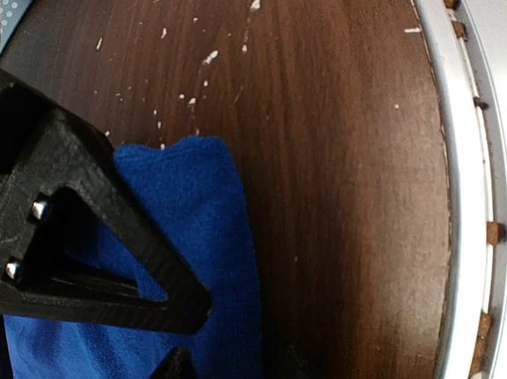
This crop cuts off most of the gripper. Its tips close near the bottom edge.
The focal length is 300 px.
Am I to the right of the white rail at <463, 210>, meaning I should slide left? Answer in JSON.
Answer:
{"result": false}
